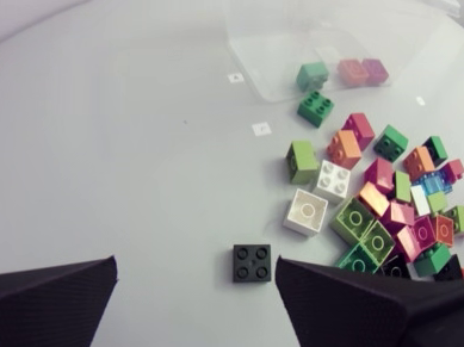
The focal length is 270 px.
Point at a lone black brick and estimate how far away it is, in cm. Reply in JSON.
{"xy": [251, 262], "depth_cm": 21.6}
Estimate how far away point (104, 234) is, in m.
0.254
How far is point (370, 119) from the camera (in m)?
0.280
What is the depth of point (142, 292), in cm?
23.0
